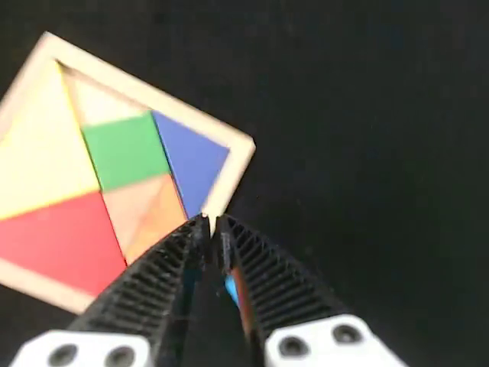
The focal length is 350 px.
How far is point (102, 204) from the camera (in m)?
0.180
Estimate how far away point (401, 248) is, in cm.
22.1
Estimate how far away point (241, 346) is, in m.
0.196
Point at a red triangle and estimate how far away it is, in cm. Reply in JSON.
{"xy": [62, 245], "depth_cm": 17.5}
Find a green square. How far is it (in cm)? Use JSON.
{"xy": [126, 149], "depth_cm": 18.7}
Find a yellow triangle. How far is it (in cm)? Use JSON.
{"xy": [34, 160], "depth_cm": 17.3}
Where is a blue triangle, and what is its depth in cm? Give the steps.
Location: (195, 160)
Edge pixels: (169, 164), (223, 146)
Size in pixels = √((223 - 169)² + (164 - 146)²) = 57 px
Physical size ≈ 3.1 cm
Depth = focal length · physical size / size in pixels = 350 · 3.1 / 57 = 19.0 cm
